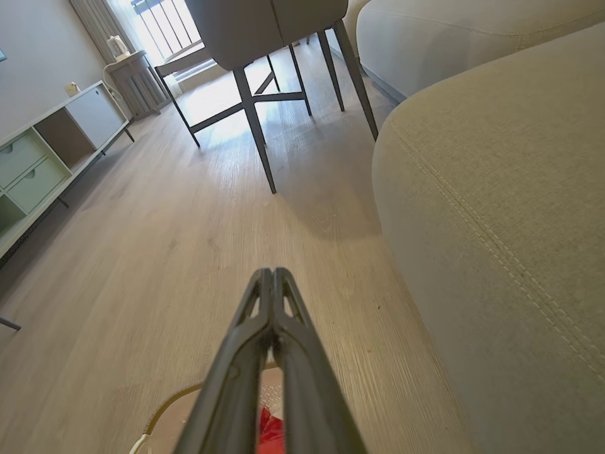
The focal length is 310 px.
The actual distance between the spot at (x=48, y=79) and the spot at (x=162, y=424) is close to 3059 mm.
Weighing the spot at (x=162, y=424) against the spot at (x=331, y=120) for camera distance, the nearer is the spot at (x=162, y=424).
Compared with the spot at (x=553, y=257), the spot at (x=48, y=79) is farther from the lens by 2076 mm.
